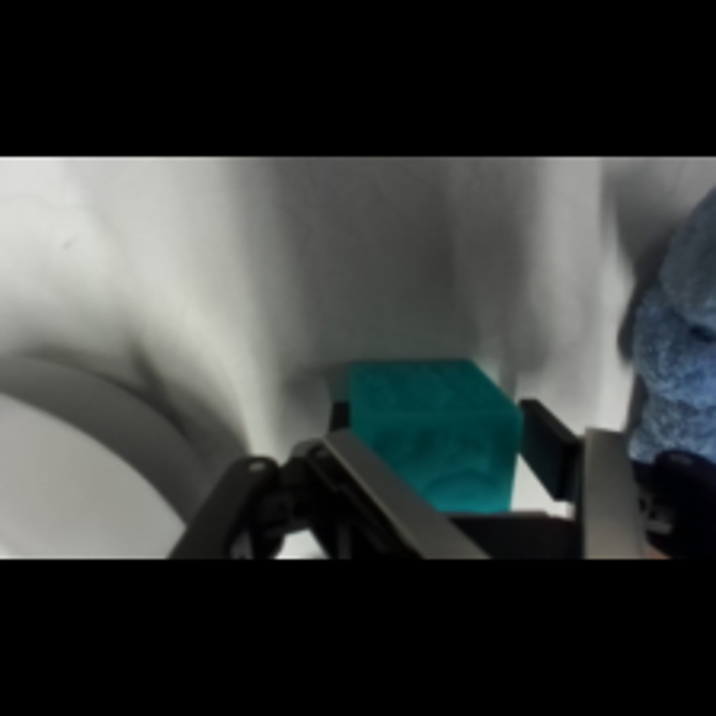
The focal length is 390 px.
Prompt: what's the real distance the white worktop at pixel x=321, y=257 to the light blue plush toy at pixel x=679, y=343
(in cm)
Response: approx. 13.8 cm

Prompt: camera distance: the blue cube at pixel x=433, y=436 less than the light blue plush toy at pixel x=679, y=343? Answer yes or no.
Response: yes

Prompt: is pixel x=158, y=346 further away than 9 cm from cam
Answer yes or no.
Response: yes

Prompt: Find the distance between pixel x=158, y=346 and the blue cube at pixel x=433, y=436. (in cm)
Response: approx. 11.7 cm

Prompt: am i right that pixel x=222, y=458 is further from camera than the white worktop at pixel x=321, y=257
Answer yes or no.
Response: yes

Prompt: Is pixel x=151, y=461 located more distant from the camera compared to pixel x=375, y=321? Answer yes or no.
Response: no

Prompt: Check: pixel x=522, y=388 nearer than 40 cm to camera? Answer yes or no.
Response: yes

Prompt: Tell me how far into the scene pixel x=225, y=433 sits, measured from the camera. (in cm)
Response: approx. 17.3 cm

